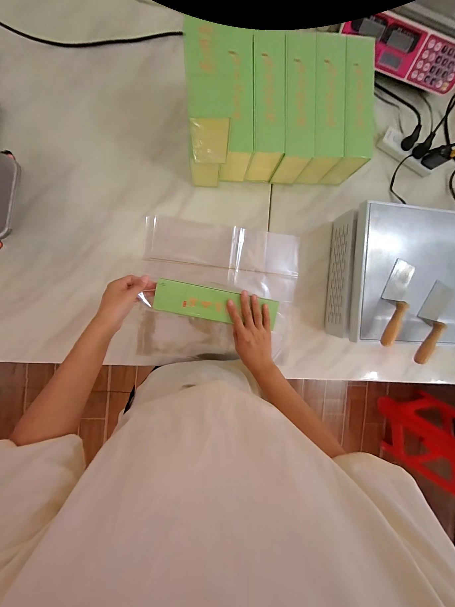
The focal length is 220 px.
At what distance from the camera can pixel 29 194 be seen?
51.1 cm

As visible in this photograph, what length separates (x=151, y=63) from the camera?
0.554 metres

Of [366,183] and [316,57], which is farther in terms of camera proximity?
[366,183]

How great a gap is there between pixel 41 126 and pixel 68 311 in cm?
43.4

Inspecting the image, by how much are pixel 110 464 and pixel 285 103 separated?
2.267ft

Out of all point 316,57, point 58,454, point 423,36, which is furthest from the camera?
point 423,36

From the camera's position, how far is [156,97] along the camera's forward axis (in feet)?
1.854

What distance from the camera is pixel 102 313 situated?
377 millimetres

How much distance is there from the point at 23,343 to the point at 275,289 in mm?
663

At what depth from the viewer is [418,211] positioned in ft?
1.551

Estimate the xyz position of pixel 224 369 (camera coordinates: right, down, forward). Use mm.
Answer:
(-8, 150, 494)

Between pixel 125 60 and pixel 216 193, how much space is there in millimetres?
395

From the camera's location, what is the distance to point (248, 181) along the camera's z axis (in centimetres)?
58.1

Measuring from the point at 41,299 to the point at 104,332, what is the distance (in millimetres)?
307

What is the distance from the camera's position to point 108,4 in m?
0.574

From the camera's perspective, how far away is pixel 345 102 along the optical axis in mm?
478

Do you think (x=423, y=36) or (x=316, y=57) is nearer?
(x=316, y=57)

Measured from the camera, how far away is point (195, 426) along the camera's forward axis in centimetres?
28.2

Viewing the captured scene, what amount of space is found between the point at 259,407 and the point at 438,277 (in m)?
0.518

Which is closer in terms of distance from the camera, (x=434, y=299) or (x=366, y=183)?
(x=434, y=299)

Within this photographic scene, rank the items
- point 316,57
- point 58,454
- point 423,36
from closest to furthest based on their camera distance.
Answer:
point 58,454
point 316,57
point 423,36

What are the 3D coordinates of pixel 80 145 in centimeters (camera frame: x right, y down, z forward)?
(-36.1, -38.6, 53.3)

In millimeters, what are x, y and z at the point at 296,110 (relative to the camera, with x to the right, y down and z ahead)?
(149, -418, 471)
